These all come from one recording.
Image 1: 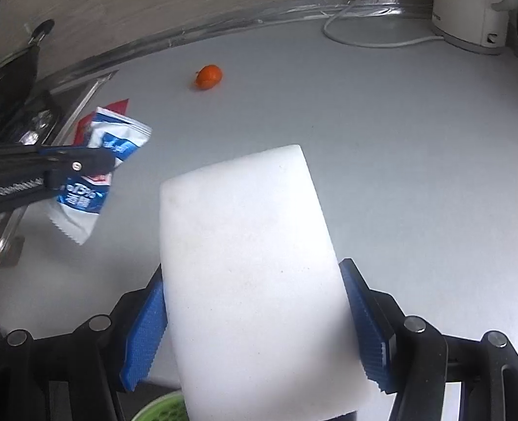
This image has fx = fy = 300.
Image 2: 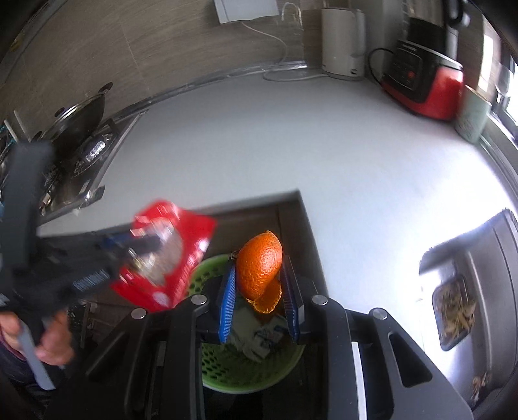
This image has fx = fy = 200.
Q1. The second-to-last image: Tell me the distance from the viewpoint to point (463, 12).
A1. 30.8 cm

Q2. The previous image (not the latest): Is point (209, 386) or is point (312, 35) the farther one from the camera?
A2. point (312, 35)

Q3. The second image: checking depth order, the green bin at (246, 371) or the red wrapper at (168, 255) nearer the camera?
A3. the red wrapper

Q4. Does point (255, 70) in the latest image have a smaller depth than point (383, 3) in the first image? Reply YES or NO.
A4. NO

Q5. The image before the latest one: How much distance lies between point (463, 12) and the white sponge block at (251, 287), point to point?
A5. 49.9 cm

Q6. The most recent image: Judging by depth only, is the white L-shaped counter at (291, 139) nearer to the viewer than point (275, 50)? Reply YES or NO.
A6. YES

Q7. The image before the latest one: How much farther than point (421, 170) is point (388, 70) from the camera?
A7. 9.9 cm

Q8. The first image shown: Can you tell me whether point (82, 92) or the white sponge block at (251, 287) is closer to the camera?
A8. the white sponge block at (251, 287)

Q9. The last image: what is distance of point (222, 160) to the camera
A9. 30.6 cm

